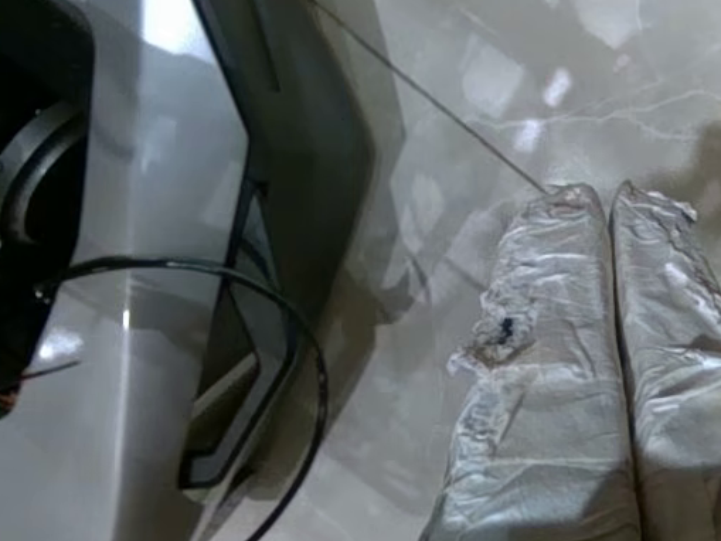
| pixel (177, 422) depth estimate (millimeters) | 587 |
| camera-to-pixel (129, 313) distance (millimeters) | 545 |
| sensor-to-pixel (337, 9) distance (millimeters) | 658 |
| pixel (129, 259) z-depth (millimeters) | 529 |
